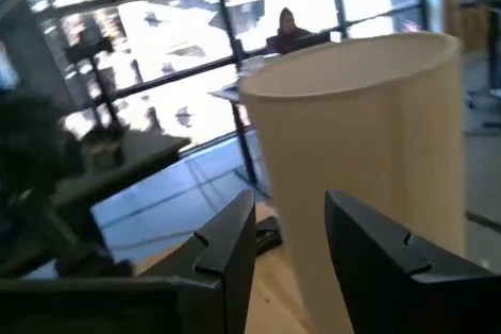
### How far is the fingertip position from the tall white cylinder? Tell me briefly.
The Euclidean distance from the gripper fingertips to the tall white cylinder is 0.106 m.

